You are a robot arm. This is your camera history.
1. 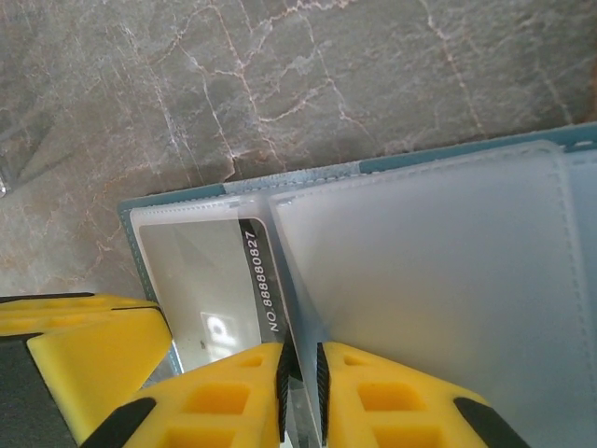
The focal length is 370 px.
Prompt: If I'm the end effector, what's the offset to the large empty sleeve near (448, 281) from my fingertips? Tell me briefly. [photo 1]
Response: 27 mm to the right, 32 mm up and 12 mm back.

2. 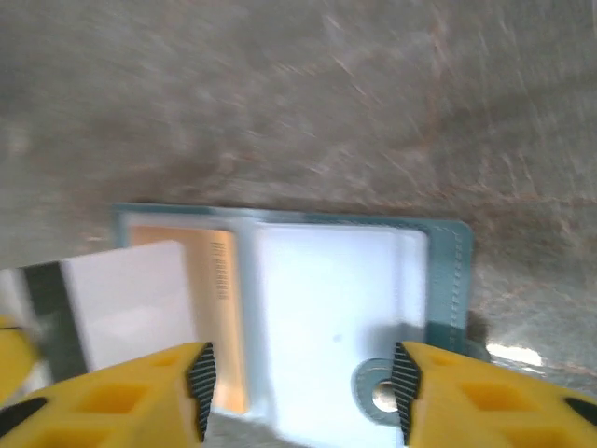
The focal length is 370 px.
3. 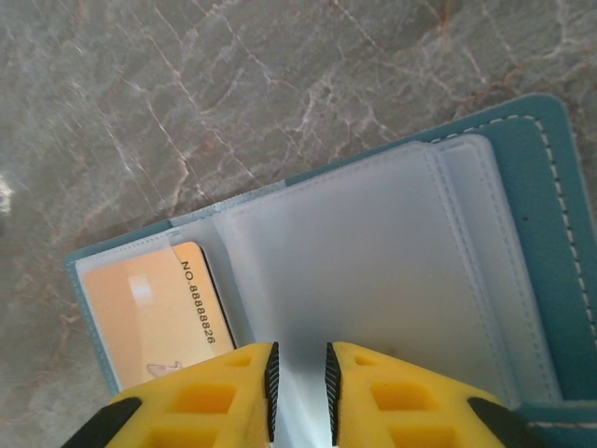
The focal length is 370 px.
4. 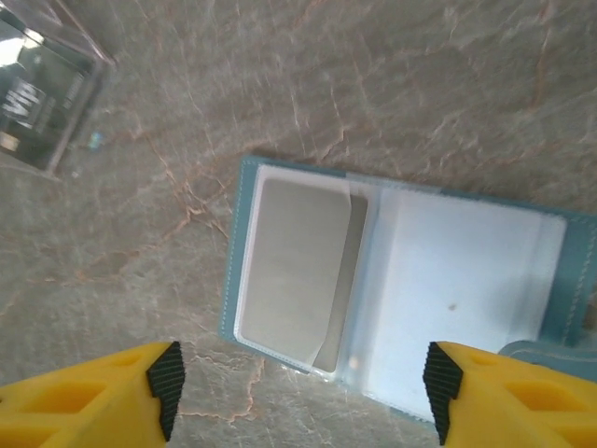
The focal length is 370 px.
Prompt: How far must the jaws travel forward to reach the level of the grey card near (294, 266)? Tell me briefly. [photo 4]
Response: 83 mm in the pointing direction.

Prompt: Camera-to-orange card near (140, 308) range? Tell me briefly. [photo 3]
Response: Estimated at 114 mm.

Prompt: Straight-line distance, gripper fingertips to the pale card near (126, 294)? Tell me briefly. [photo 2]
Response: 75 mm in a straight line.

